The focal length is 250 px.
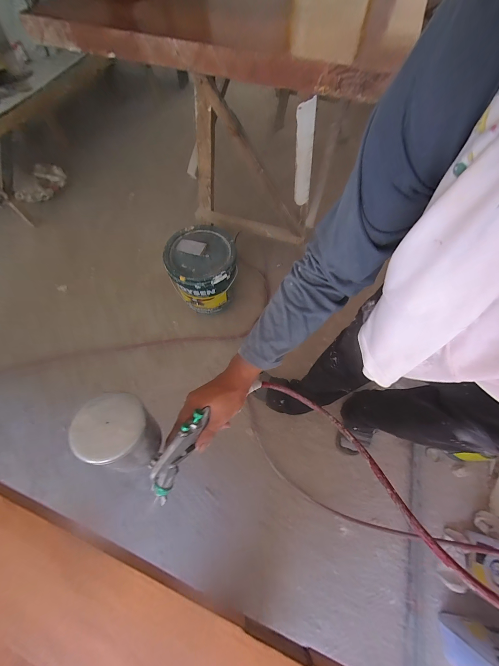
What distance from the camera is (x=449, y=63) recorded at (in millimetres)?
158

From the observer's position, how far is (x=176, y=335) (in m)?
1.313

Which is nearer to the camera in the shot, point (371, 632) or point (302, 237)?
point (371, 632)

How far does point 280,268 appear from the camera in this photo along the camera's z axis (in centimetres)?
141.5

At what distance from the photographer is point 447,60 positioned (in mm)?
159

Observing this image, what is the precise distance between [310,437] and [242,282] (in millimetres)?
778

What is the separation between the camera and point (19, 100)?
1.376m

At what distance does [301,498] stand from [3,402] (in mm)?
1265

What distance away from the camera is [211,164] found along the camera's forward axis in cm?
112.9

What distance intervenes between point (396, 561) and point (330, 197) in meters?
1.443

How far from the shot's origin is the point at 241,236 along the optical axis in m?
1.417

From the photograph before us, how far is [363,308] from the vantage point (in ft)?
2.126

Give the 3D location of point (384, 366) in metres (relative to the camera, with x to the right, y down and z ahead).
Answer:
(0.183, 0.045, 0.342)

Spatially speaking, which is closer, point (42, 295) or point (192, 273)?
point (192, 273)

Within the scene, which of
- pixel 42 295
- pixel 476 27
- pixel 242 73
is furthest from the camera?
pixel 42 295

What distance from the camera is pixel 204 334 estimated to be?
51.99 inches

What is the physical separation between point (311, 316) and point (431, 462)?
996 millimetres

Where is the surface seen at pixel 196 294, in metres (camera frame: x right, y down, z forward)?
(-0.236, -0.170, 1.124)

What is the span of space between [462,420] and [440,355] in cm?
35.2

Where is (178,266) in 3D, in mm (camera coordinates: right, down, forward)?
(-296, -275, 1055)

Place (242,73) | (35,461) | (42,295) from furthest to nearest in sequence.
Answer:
(42,295) > (35,461) > (242,73)

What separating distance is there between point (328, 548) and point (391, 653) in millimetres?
290

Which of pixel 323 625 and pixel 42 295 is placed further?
pixel 42 295
